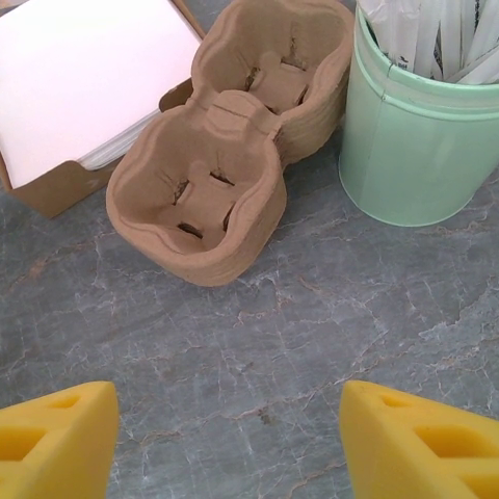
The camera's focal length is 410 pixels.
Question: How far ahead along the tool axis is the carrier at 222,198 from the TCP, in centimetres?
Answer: 21.3 centimetres

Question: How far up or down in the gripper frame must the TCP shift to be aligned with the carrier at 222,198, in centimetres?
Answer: down: 2.5 centimetres

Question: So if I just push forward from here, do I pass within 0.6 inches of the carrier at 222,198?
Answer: no

